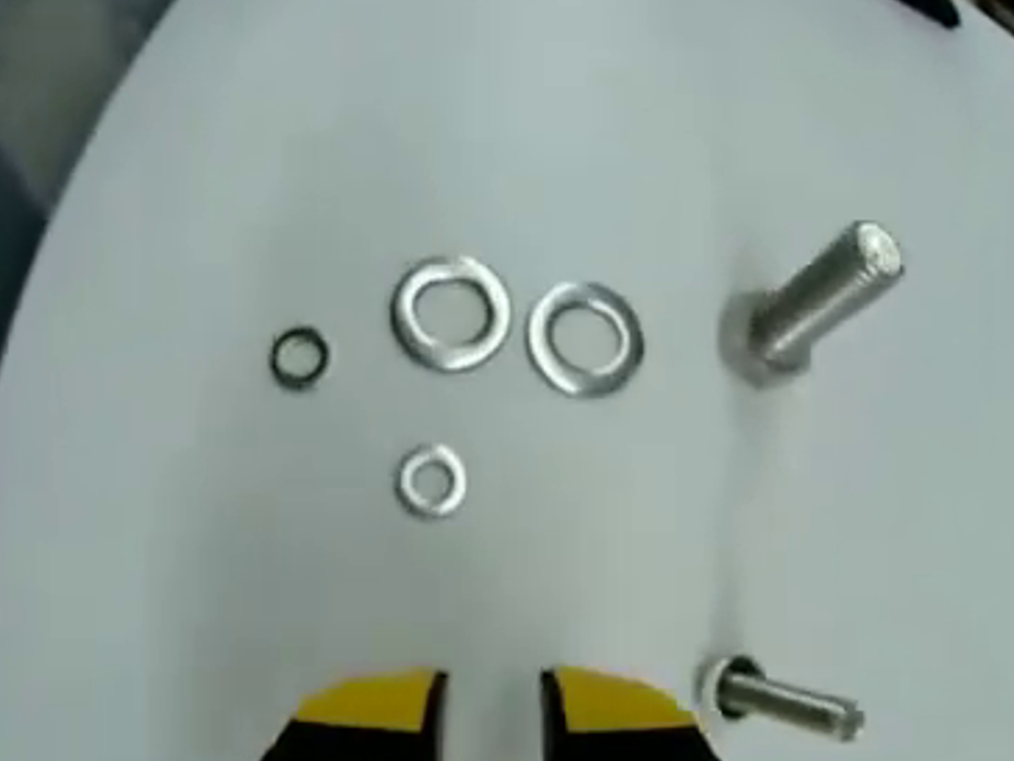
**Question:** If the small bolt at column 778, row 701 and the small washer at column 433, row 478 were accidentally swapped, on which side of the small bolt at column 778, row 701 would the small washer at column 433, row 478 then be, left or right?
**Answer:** right

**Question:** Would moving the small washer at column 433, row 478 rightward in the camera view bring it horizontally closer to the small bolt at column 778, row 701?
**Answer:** yes

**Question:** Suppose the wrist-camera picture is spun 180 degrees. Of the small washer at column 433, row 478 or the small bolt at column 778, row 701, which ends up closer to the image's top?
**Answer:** the small bolt

